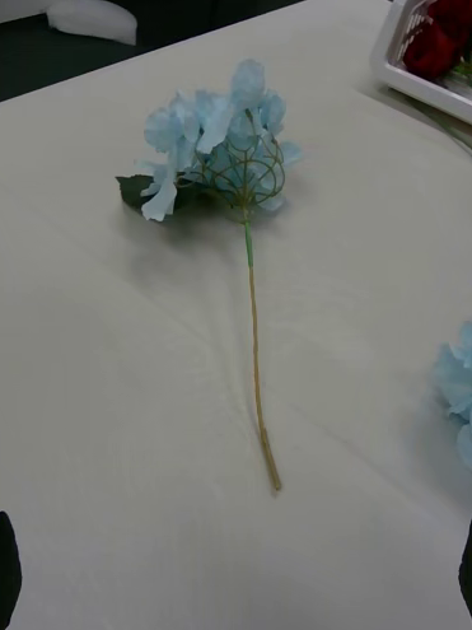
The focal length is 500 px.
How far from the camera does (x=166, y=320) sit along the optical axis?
364 millimetres

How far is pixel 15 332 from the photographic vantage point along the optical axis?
0.33m

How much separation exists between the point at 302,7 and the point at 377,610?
2.880ft

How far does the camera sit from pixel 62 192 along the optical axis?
0.42m

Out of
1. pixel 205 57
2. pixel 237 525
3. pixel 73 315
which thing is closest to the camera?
pixel 237 525

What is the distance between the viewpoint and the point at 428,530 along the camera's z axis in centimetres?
30.5

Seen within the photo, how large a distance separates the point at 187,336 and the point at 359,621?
197 millimetres

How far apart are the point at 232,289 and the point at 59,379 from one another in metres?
0.14

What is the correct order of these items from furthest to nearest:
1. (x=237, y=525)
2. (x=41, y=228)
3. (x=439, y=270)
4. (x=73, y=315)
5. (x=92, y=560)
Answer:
(x=439, y=270), (x=41, y=228), (x=73, y=315), (x=237, y=525), (x=92, y=560)

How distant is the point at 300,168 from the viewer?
0.51m

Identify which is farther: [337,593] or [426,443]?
[426,443]

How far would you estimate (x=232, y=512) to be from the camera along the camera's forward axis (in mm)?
290

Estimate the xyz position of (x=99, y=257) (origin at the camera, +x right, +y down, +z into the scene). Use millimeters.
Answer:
(-106, -45, 388)

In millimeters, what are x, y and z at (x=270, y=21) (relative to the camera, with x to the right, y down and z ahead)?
(54, -464, 752)

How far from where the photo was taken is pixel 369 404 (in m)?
0.35

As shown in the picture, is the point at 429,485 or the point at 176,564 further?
the point at 429,485

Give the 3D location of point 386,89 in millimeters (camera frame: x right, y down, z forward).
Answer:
(210, -317, 674)

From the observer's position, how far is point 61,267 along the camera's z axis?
37.4 cm

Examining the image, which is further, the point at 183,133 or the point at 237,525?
the point at 183,133

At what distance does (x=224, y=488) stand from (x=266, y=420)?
5.2 cm

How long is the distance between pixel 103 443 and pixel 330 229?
27.9cm

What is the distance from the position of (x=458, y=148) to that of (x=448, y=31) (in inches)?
7.52

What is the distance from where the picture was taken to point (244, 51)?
667mm
